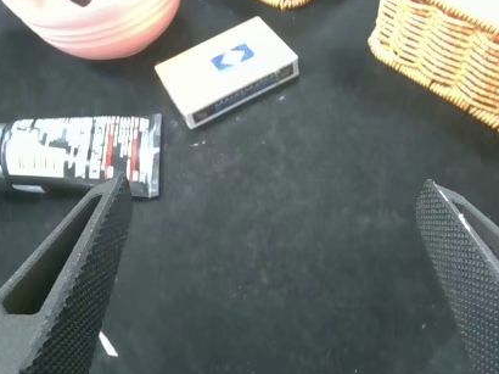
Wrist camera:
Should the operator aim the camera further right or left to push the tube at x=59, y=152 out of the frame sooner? Right.
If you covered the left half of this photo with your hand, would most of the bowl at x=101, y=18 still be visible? No.
